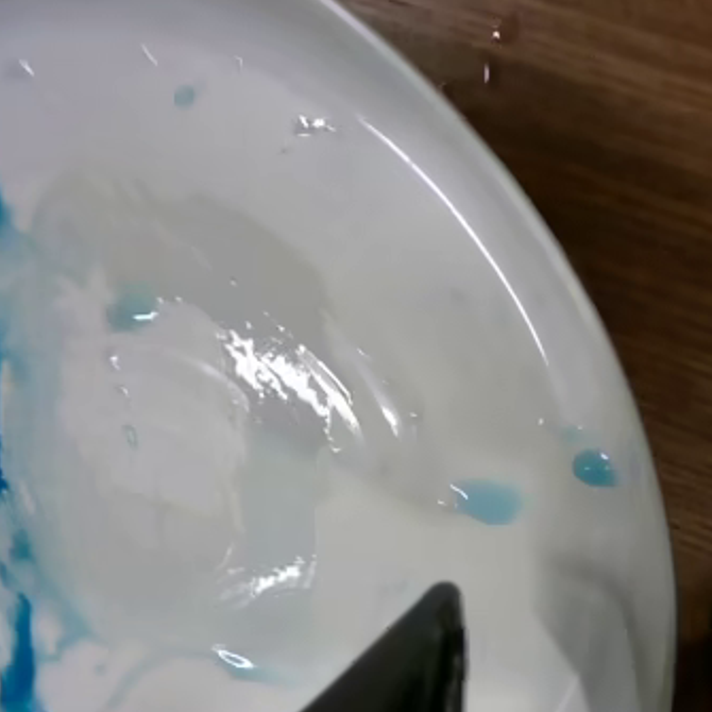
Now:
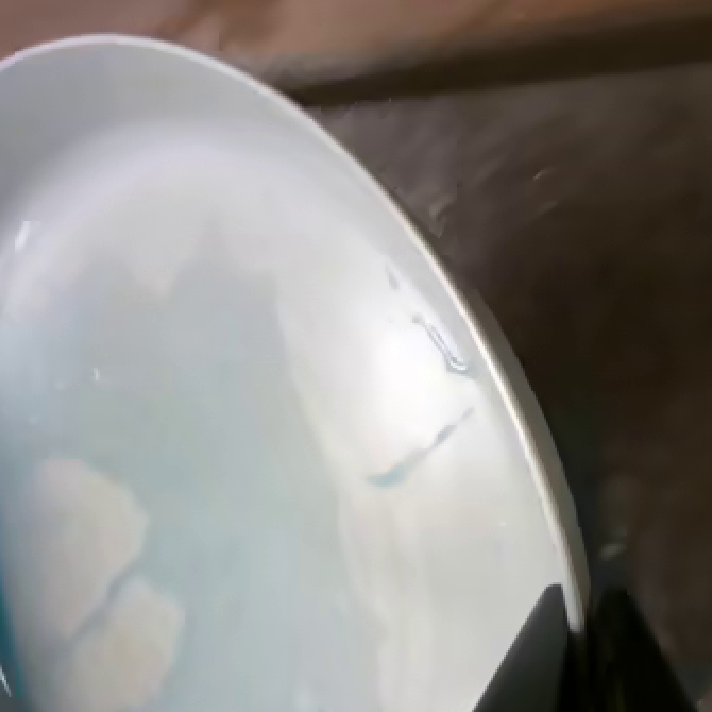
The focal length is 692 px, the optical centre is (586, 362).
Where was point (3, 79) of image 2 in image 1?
out of view
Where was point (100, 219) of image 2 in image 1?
out of view
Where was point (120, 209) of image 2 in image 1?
out of view
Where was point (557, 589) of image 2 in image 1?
on the gripper
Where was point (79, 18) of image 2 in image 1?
out of view
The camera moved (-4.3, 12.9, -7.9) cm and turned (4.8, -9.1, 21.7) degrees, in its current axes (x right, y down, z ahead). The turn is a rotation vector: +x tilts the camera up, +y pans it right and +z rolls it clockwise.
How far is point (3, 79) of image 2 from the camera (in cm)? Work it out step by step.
In image 1: out of view, so can't triangulate
Estimated depth ≈ 12.3 cm
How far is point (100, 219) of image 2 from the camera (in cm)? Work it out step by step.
In image 1: out of view, so can't triangulate
Estimated depth ≈ 13.8 cm
